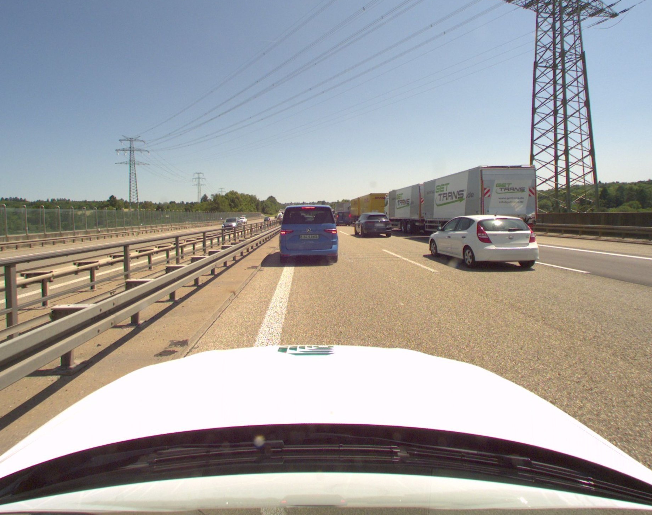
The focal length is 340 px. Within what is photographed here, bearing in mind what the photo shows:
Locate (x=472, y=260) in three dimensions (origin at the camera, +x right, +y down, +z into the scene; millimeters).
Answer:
(4020, 45, 9942)

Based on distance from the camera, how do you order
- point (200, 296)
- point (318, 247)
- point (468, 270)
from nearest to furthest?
point (200, 296)
point (468, 270)
point (318, 247)

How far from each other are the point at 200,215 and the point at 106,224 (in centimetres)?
3802

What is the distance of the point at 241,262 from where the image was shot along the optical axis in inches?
418

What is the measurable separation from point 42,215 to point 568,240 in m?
40.0

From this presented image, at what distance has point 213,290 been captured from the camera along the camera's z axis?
6782 mm

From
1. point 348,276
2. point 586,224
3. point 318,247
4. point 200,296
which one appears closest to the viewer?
point 200,296

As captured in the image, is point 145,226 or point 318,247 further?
point 145,226

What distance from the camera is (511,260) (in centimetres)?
927

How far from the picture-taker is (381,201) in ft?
138

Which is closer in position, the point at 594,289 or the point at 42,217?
the point at 594,289

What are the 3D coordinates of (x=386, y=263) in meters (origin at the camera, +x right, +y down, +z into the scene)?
(1.84, 0.16, 10.95)

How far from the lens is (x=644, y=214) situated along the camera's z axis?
1816 centimetres

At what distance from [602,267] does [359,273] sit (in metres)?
6.59

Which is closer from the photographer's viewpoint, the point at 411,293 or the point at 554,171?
the point at 411,293

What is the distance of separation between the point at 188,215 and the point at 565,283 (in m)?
70.2

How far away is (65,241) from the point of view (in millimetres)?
32185

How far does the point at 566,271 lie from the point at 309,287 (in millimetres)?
6739

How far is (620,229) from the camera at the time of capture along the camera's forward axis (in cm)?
1818

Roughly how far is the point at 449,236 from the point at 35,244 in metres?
34.0

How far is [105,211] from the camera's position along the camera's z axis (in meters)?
39.1

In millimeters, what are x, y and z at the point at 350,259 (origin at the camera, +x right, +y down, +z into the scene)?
(785, 48, 11945)

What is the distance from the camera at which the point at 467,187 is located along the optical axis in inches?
676
